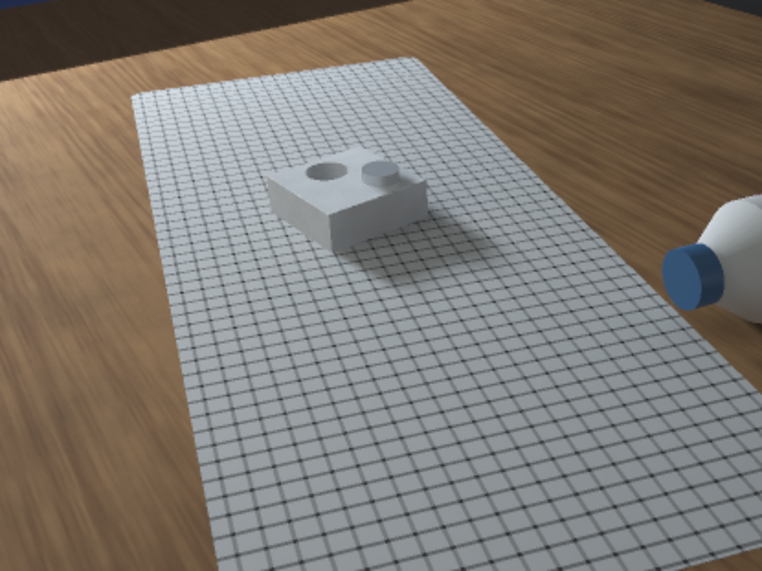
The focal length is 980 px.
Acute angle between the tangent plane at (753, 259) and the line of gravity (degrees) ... 30 degrees
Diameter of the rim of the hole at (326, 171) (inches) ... 1.0 inches
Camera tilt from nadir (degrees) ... 59 degrees
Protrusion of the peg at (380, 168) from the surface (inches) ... 0.3 inches
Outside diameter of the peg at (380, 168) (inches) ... 0.9 inches
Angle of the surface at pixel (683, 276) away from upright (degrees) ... 0 degrees
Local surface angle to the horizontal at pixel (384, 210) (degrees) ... 90 degrees
